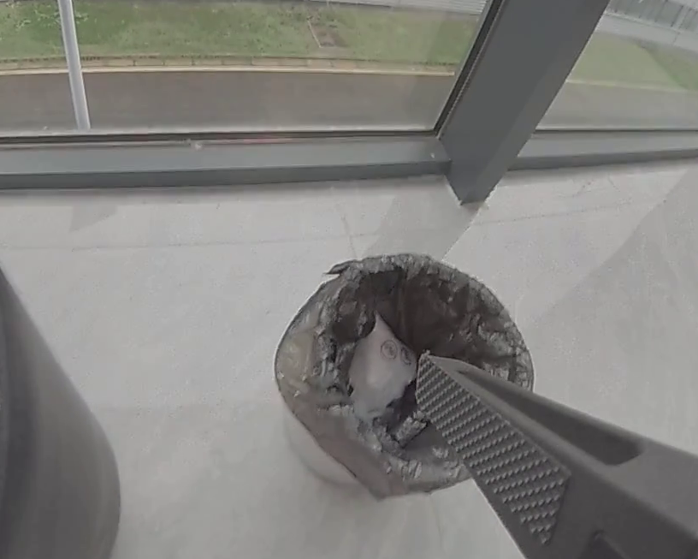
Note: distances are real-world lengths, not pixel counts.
From the point at column 291, row 203 to the point at column 48, row 195 it is 44 cm.
Measured from the camera, the closer of the point at column 107, row 131 and the point at column 362, row 388 is the point at column 362, row 388.
The point at column 212, row 139 and the point at column 107, row 131 sit about 20 cm from each other.
Seen from the camera, the point at column 228, row 370 lies at a depth of 62 cm.
Seen from the camera, the point at column 156, row 515 lies at a depth of 50 cm.
